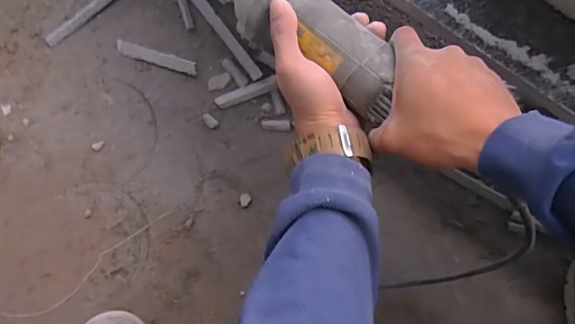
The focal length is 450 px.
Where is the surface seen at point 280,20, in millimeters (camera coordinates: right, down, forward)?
(-6, -112, 353)

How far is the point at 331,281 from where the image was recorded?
28.8cm

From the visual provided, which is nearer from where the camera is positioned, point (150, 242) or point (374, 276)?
point (374, 276)

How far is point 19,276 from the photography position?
0.571 meters

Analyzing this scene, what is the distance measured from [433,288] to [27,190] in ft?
1.837

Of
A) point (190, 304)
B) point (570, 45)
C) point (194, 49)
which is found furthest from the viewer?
point (194, 49)

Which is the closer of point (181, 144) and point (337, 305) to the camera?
point (337, 305)

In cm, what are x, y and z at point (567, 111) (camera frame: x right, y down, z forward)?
(23.0, -4.2, 38.3)

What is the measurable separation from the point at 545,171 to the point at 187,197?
457 mm

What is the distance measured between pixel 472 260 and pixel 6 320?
611 mm

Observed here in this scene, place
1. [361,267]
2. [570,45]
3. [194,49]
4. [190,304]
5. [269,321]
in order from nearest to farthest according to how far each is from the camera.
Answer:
[269,321] → [361,267] → [570,45] → [190,304] → [194,49]

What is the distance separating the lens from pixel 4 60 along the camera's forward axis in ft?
2.105

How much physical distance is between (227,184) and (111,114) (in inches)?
7.68

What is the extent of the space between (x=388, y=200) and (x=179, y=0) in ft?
1.388

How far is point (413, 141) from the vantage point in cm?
31.8

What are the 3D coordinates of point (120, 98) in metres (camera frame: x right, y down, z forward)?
(-0.242, -0.092, 0.633)

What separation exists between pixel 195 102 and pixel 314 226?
1.239 ft

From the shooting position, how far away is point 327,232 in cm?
30.4

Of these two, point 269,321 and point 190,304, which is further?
point 190,304

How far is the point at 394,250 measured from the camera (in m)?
0.615

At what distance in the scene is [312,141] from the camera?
353 millimetres

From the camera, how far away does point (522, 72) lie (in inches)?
15.29

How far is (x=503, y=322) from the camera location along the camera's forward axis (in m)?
0.606
